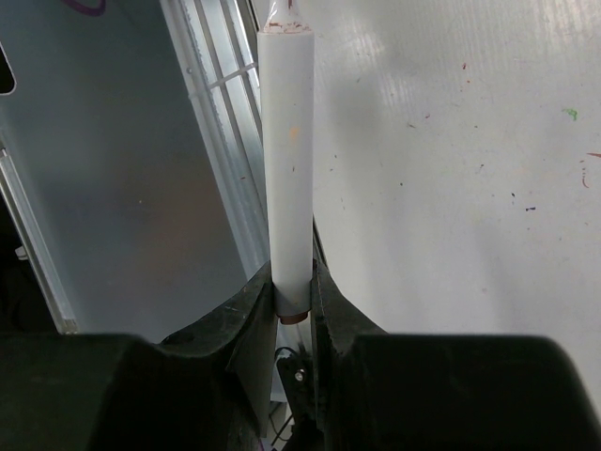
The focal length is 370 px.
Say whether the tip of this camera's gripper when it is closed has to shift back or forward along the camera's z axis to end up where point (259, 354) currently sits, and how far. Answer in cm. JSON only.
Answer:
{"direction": "back", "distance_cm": 6.0}

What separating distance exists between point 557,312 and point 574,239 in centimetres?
6.0

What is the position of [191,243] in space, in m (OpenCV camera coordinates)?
(-0.142, 0.025, 0.449)

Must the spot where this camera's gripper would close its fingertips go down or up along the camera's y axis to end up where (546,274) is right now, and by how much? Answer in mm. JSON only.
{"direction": "down", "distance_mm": 21}

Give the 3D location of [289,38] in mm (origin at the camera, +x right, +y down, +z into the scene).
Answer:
(-4, -38, 76)

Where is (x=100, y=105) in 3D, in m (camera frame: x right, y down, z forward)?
(-0.261, -0.148, 0.460)

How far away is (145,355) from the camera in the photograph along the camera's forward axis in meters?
0.04

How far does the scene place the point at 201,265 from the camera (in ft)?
1.48

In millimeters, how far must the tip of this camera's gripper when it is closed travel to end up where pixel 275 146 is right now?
71

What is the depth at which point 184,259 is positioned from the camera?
0.46 metres

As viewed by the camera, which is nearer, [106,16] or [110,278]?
[106,16]

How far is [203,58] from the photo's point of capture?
1.210 feet

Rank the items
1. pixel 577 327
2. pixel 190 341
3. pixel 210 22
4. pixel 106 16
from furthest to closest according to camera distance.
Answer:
pixel 106 16
pixel 210 22
pixel 577 327
pixel 190 341

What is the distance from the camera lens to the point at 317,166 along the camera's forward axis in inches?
13.54

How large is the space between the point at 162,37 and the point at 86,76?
144 mm

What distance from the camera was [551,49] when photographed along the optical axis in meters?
0.24

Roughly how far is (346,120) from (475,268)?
0.539ft

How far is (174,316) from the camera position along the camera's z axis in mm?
504

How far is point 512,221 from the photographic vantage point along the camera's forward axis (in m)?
0.28

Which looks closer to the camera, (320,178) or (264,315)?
(264,315)

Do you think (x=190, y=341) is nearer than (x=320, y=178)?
Yes

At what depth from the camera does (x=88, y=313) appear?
608 mm

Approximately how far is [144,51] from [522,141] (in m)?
0.39

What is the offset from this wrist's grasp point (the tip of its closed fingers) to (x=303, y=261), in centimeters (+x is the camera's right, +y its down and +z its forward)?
(0.4, -0.7, -3.8)

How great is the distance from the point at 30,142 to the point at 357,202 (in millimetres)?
528

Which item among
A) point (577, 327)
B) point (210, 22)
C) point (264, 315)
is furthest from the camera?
point (210, 22)

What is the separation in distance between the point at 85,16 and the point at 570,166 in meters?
0.52
